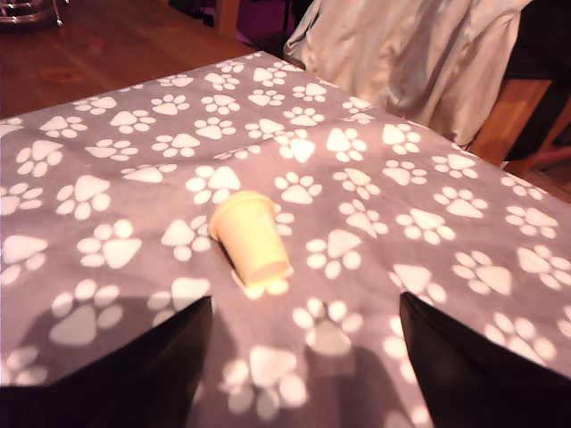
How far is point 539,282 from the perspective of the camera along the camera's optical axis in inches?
8.86

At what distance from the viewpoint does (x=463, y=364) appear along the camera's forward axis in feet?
0.282

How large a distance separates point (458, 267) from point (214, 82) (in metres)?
0.271

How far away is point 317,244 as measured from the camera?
0.752 feet

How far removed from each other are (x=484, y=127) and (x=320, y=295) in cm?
34.0

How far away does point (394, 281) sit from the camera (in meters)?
0.208

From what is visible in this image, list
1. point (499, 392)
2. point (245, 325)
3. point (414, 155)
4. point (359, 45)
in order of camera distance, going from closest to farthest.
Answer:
1. point (499, 392)
2. point (245, 325)
3. point (414, 155)
4. point (359, 45)

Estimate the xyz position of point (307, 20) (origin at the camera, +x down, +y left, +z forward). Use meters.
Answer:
(-0.278, -0.027, 0.568)

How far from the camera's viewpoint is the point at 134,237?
22.0 cm

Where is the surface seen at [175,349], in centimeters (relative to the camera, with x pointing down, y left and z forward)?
(3.2, 2.7, 9.8)

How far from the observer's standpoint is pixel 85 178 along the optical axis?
248mm

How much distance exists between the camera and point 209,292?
0.198 meters

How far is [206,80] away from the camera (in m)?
0.378

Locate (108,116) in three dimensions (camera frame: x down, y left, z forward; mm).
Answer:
(-79, 140, 315)

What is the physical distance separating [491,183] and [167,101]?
26.5 cm

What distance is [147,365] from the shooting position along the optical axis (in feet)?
0.283

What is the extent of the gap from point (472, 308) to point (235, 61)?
33.3 cm

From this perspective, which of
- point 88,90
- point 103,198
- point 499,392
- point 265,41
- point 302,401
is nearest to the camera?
point 499,392

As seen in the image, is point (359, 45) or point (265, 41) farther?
point (265, 41)

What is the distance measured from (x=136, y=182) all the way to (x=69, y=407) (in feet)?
0.654

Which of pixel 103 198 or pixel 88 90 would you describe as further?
pixel 88 90

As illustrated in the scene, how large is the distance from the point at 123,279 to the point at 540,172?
1.896 metres

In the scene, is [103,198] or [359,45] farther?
[359,45]
